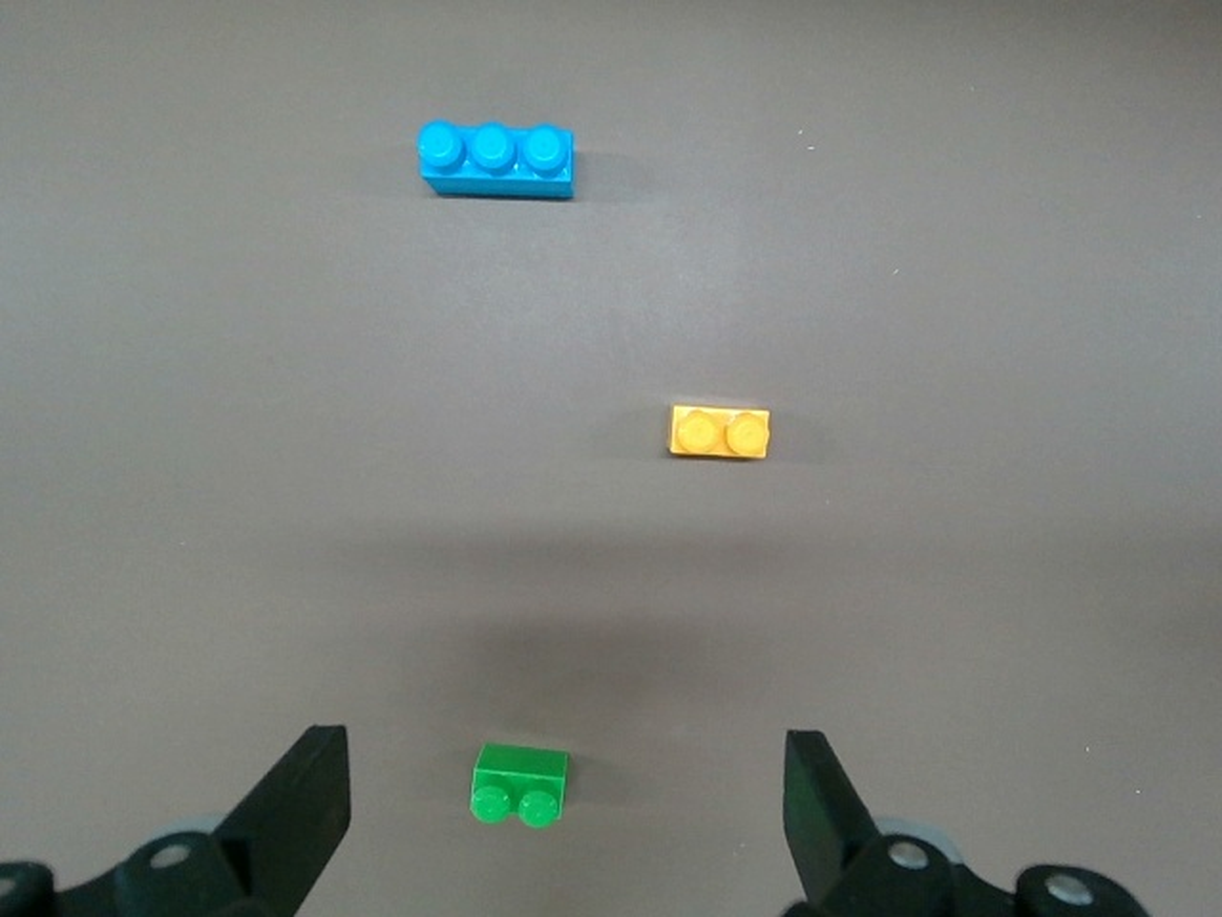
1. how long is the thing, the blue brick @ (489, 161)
9.4 centimeters
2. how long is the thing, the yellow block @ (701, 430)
6.2 centimeters
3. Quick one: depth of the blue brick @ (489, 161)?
45.0 centimeters
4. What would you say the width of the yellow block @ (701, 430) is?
3.1 centimeters
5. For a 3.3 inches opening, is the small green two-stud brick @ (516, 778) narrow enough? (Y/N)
Y
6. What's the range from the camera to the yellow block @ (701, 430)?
47.1 centimeters
